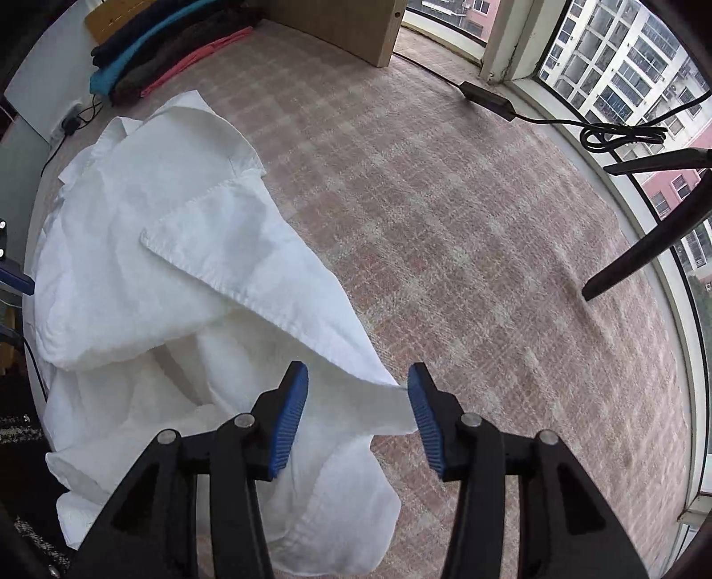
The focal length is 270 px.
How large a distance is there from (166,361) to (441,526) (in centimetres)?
22.3

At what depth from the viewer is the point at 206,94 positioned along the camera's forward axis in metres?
0.247

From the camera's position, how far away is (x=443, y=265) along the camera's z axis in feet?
0.557

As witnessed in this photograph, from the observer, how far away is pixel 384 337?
0.159m

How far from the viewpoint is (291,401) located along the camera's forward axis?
0.093 meters

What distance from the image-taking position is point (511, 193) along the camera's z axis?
18.9cm

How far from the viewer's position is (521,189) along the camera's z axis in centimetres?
19.1

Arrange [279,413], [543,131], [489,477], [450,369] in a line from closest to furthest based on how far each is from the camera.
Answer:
[489,477], [279,413], [450,369], [543,131]

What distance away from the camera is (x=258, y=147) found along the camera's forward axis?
0.207 m

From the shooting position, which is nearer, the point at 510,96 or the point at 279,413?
the point at 279,413

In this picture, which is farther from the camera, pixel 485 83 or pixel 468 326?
pixel 485 83

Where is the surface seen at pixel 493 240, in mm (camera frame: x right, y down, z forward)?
(97, -41, 176)

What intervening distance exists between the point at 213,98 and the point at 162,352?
12.15 inches

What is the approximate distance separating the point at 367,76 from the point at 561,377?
346 mm

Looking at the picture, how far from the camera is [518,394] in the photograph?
0.151m

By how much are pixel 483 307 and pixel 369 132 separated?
17.1cm

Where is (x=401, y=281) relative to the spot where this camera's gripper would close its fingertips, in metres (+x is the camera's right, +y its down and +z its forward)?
(0.026, -0.047, 0.038)

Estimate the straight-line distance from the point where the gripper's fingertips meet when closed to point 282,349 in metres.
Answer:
0.050

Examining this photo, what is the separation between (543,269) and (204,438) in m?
0.225

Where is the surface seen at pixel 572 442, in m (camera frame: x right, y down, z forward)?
(0.168, 0.113, 0.141)

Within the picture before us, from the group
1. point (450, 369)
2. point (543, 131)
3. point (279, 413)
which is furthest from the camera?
point (543, 131)

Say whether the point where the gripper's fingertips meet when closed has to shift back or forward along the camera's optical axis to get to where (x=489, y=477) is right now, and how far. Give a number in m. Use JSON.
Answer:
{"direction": "back", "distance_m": 0.077}

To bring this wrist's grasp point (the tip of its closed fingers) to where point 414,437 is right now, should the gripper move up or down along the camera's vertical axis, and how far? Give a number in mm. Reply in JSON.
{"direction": "down", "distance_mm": 46}

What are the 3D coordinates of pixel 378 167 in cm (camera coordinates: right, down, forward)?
(1.6, -10.1, 19.5)

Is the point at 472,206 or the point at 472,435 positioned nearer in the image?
the point at 472,435

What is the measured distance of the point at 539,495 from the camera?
45 mm
